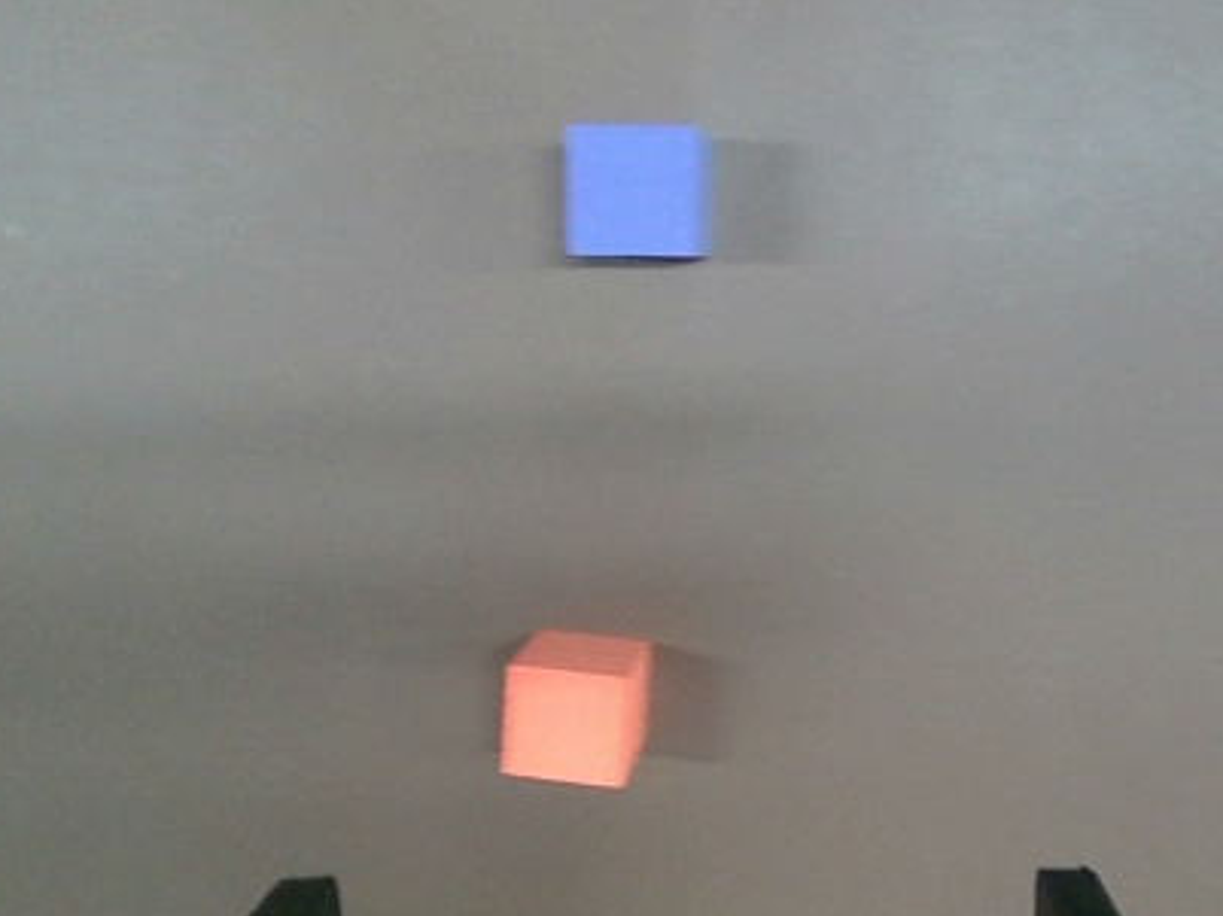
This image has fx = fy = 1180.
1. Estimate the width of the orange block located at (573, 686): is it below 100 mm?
Yes.
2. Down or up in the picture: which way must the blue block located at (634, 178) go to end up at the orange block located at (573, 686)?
Down.
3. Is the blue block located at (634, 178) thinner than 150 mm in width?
Yes.
